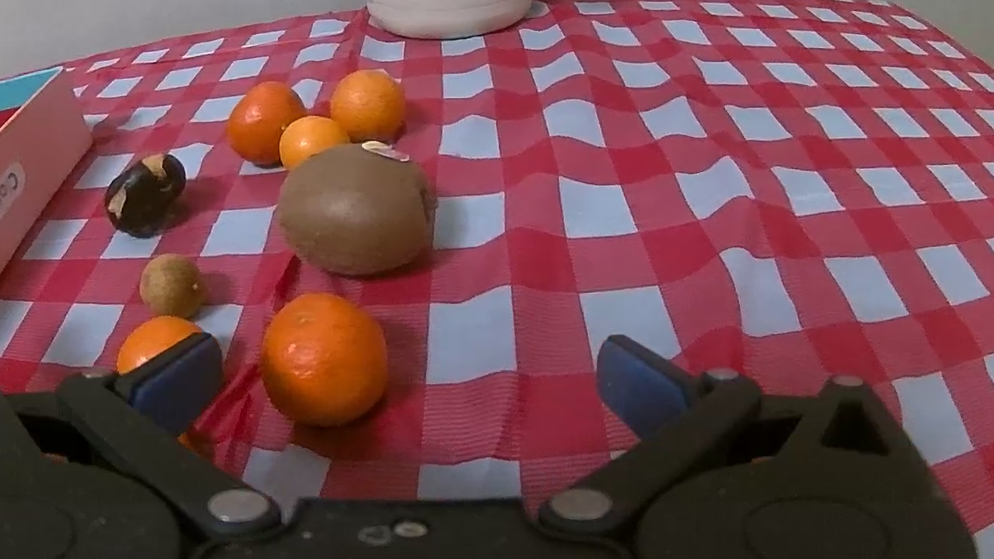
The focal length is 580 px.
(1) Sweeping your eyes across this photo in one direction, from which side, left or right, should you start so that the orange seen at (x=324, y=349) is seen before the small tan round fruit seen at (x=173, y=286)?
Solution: right
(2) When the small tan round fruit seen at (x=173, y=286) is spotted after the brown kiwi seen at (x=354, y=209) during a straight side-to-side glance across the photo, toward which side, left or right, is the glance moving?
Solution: left
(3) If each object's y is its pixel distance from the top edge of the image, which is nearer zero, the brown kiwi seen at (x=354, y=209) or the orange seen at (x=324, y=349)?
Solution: the brown kiwi
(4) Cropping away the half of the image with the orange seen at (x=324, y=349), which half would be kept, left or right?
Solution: right
